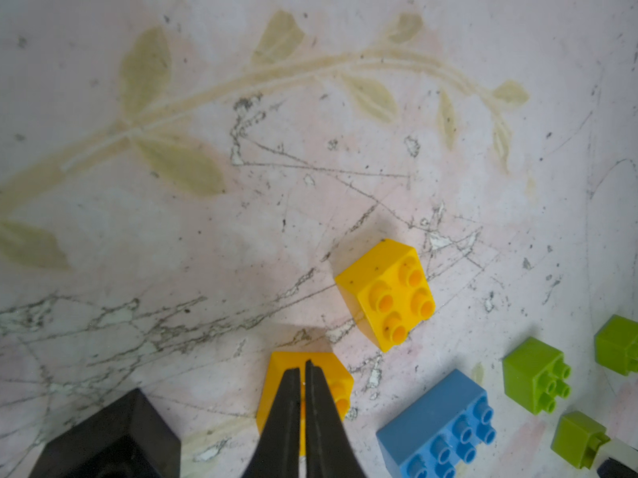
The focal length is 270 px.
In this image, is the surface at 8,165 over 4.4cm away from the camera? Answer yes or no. Yes
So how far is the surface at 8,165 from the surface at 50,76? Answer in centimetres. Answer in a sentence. The surface at 8,165 and the surface at 50,76 are 2.6cm apart.
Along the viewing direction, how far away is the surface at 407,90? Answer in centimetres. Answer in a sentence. Relative to the camera, the surface at 407,90 sits at a depth of 11.8cm.
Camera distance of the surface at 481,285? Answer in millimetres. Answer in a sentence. In this image, the depth of the surface at 481,285 is roughly 168mm.
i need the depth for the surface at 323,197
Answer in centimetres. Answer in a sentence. Seen from the camera, the surface at 323,197 lies at a depth of 11.1cm.
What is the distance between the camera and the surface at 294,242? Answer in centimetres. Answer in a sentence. The camera is separated from the surface at 294,242 by 10.9cm.
